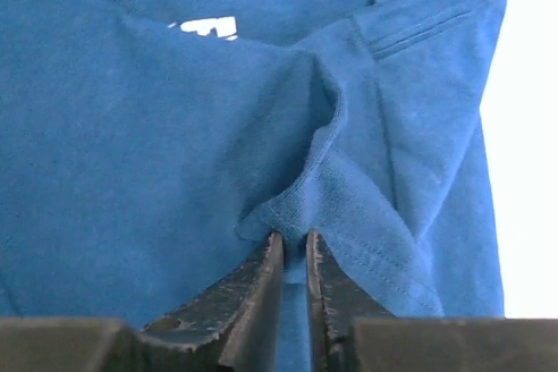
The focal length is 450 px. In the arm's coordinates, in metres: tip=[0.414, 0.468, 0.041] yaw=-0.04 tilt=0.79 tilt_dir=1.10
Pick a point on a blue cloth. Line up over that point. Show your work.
Blue cloth: pixel (125, 150)
Spot straight below the gripper: (293, 242)
Error right in the picture ~ -0.050 m
Error up in the picture ~ 0.032 m
Picture right, in the arm's axes = (cos(yaw), sin(yaw)) = (cos(-0.04), sin(-0.04)) = (0.999, -0.040)
Picture up, in the arm's axes = (-sin(yaw), cos(yaw)) = (0.040, 0.999)
Move = error right * picture right + error up * picture up = -0.050 * (0.999, -0.040) + 0.032 * (0.040, 0.999) = (-0.049, 0.034) m
Goal = tip + move = (0.414, 0.468) + (-0.049, 0.034) = (0.365, 0.502) m
Distance to move = sqrt((-0.049)**2 + 0.034**2) = 0.060 m
Lined up before the move (within 0.02 m)? 0.060 >= 0.02, so no
